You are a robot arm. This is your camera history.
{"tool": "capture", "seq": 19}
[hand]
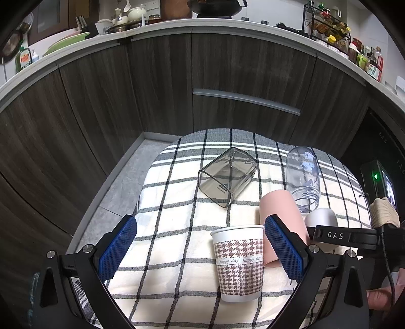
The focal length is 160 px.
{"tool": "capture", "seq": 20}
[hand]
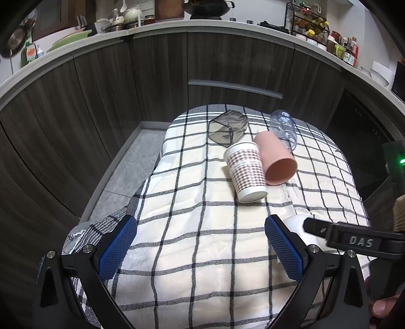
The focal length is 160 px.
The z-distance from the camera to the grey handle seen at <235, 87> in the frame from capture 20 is 31.9 inches.
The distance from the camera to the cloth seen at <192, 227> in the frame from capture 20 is 9.2 inches.
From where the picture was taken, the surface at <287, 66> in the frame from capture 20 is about 24.7 inches away.
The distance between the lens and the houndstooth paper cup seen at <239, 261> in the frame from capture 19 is 5.8 inches.
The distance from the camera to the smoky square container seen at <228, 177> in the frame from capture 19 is 9.2 inches.
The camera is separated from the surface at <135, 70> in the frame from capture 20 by 31.4 inches.
